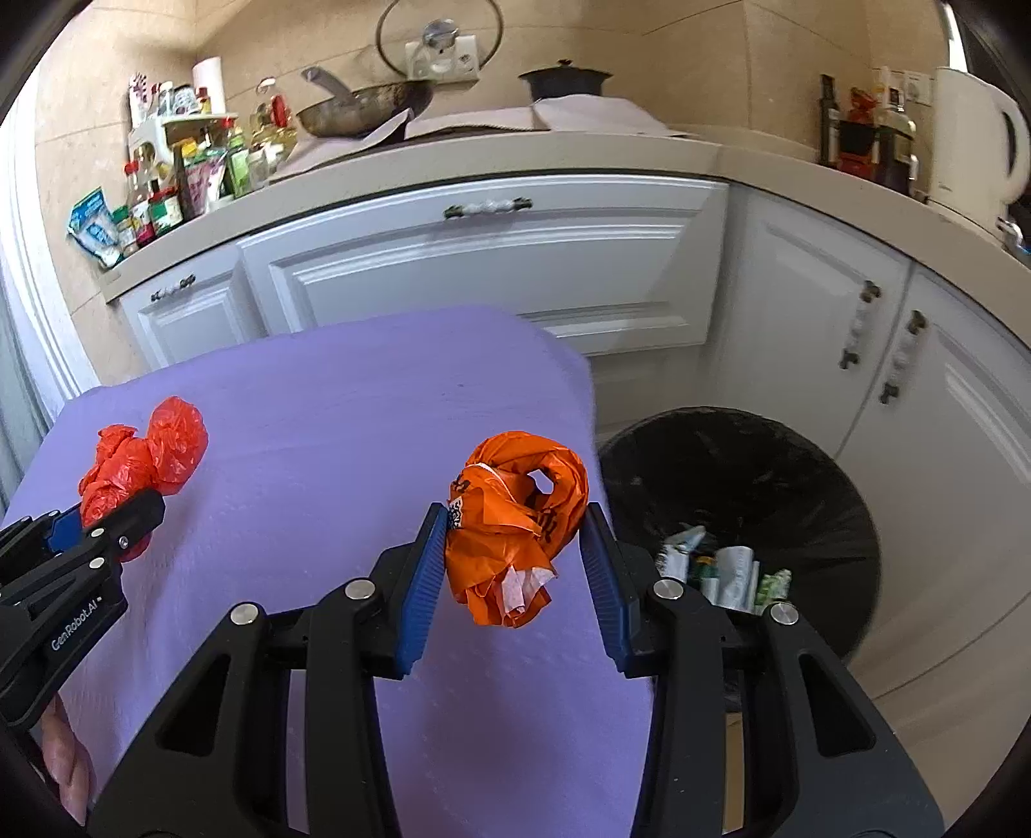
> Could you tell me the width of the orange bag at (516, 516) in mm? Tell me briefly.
Probably around 35 millimetres.
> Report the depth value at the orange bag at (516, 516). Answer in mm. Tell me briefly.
I'd estimate 106 millimetres.
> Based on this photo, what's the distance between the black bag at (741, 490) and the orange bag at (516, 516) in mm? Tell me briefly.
About 350 millimetres, straight-line.
